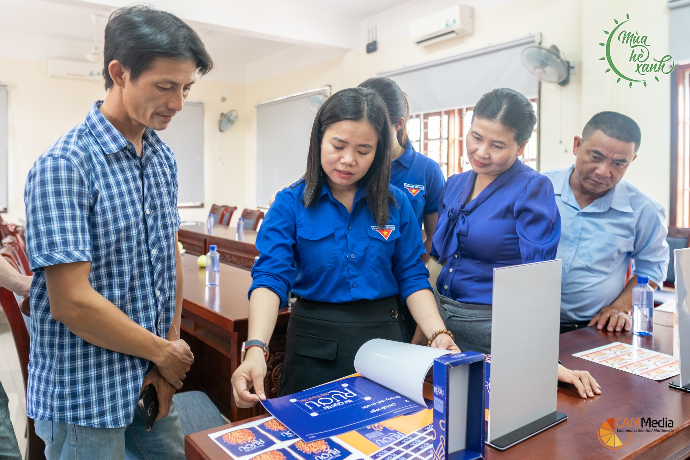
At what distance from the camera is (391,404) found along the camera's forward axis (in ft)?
3.40

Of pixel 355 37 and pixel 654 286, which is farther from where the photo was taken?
pixel 355 37

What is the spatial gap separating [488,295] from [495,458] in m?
0.64

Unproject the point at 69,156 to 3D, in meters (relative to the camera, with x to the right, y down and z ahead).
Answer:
(-0.55, -0.15, 1.00)

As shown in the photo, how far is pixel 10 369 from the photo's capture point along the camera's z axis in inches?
138

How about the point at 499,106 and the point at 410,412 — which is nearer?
the point at 410,412

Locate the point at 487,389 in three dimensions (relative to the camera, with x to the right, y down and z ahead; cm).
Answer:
(30, 34, 105)

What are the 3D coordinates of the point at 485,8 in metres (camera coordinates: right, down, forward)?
(1.38, -2.17, 4.86)

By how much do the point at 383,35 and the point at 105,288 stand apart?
5.65 meters

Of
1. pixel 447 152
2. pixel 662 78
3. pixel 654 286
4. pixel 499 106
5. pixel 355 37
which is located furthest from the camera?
pixel 355 37

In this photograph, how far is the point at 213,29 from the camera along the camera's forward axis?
5312mm

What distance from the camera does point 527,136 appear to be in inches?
60.3

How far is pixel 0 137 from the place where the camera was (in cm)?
688

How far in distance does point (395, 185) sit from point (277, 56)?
675 centimetres

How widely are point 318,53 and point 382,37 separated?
1329mm

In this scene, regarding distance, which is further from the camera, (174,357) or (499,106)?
(499,106)

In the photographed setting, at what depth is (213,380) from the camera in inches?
107

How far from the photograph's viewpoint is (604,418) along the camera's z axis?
1048mm

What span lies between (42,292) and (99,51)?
7.15 metres

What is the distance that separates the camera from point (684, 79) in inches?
130

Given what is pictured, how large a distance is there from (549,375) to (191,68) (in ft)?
3.37

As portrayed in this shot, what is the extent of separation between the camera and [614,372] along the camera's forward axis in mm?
1324

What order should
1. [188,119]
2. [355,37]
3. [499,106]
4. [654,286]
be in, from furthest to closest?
1. [188,119]
2. [355,37]
3. [654,286]
4. [499,106]
